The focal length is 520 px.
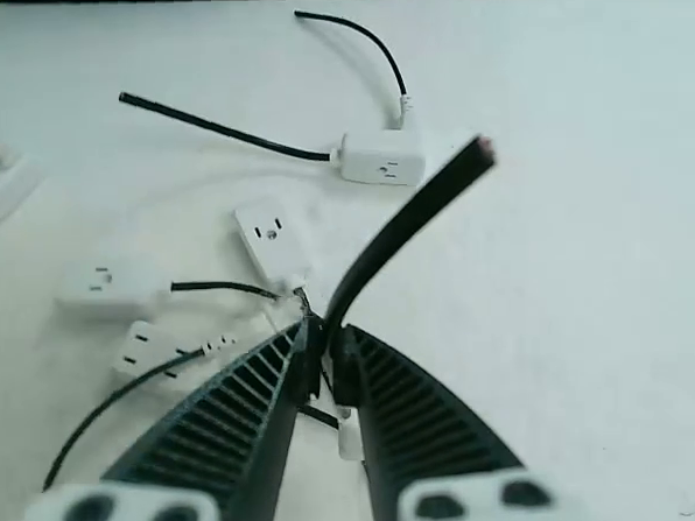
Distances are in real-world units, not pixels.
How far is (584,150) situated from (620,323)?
0.366ft

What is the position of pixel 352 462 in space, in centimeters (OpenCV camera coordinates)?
(0.2, 9.5, 24.9)

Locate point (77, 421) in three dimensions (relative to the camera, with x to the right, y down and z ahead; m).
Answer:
(-0.130, 0.078, 0.256)

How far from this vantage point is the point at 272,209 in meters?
0.289

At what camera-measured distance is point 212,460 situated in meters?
0.086

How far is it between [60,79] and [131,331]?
0.199 meters

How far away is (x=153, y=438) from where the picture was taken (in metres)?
0.090

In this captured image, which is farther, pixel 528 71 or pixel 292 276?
pixel 528 71

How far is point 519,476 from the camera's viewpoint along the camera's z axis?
0.254 ft

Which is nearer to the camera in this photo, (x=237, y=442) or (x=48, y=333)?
(x=237, y=442)

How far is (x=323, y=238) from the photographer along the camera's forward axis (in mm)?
299

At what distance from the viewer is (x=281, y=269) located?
0.273m

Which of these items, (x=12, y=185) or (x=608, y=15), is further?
(x=608, y=15)

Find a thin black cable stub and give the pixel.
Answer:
[406, 226]

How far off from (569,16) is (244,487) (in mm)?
400

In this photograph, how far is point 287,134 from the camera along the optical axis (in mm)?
331

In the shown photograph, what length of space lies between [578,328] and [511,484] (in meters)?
0.224

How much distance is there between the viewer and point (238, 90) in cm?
34.6
